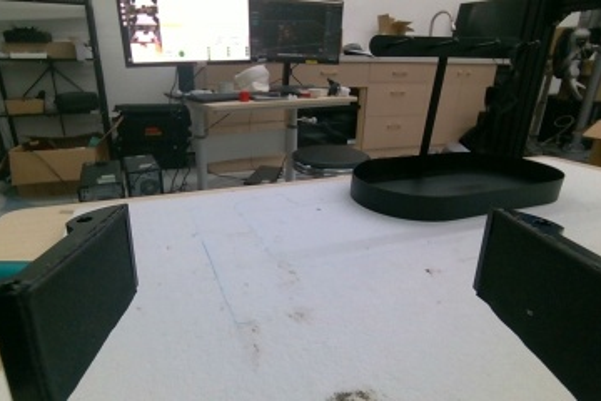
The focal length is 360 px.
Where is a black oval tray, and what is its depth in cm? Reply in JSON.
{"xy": [446, 186], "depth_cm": 50.6}
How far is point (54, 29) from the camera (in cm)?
268.0
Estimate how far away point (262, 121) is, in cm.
255.6
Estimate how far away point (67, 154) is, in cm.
231.5
